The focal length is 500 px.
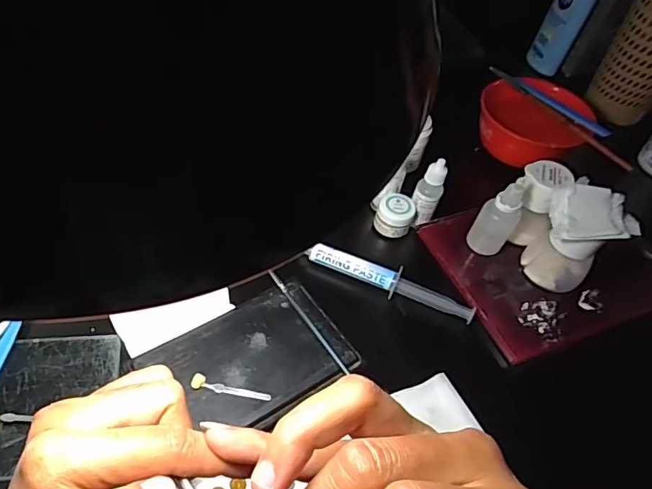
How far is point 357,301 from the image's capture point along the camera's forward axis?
0.423 meters

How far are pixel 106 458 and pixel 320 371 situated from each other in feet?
0.662

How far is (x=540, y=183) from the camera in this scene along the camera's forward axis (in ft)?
1.426

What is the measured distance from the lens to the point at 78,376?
33.4 centimetres

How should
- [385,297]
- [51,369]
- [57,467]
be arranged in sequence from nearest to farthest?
[57,467], [51,369], [385,297]

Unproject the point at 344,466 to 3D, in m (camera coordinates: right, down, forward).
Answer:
(0.006, 0.075, 0.163)

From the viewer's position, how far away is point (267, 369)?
1.150 feet

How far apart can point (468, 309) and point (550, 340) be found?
66mm

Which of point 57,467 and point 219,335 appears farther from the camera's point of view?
point 219,335

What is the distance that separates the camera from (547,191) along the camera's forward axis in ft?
1.403

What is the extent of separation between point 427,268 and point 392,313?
8.1cm

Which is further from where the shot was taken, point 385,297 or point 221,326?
point 385,297

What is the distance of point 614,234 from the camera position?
39.6 cm

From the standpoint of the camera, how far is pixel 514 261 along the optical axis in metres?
0.466

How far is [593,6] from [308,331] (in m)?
0.522

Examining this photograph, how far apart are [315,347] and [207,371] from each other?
8.2cm

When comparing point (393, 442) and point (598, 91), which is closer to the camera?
point (393, 442)

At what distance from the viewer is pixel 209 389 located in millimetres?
332

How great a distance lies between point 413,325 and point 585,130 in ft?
0.869

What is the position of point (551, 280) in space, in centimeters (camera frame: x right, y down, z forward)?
(18.7, 3.3, 44.0)

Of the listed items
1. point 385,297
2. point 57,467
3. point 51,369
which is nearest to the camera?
point 57,467

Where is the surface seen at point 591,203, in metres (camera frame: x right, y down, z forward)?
(0.198, -0.028, 0.407)

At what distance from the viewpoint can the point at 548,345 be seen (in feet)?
1.339
